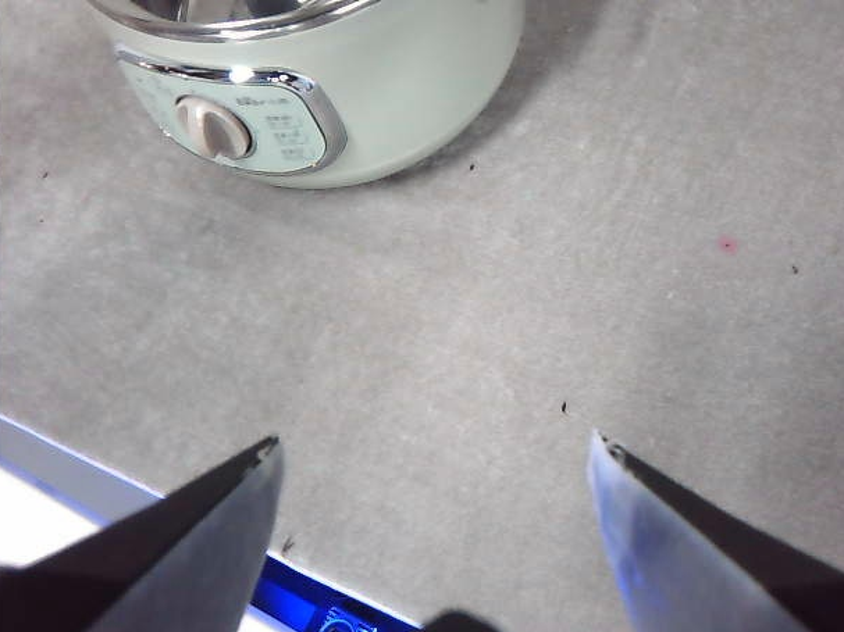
Aligning the fingers with the pot at (313, 84), as seen in the wrist camera, takes a vertical move of 7 cm up.
The camera depth at the pot at (313, 84) is 30 cm.
The horizontal offset in the image from the tool tip to the pot at (313, 84) is 6 cm to the left.
